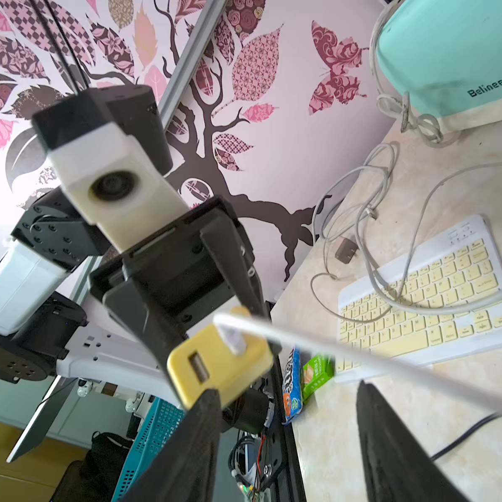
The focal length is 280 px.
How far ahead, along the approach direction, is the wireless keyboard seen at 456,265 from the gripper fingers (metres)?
0.226
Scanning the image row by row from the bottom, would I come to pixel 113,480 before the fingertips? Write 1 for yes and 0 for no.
1
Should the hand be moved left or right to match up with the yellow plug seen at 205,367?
left
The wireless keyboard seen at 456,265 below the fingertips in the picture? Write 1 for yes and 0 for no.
0
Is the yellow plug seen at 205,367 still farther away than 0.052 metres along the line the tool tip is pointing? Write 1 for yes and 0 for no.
0
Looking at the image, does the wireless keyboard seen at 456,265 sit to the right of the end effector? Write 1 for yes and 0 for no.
1
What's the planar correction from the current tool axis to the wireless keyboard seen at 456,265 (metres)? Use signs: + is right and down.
[0.200, 0.085]
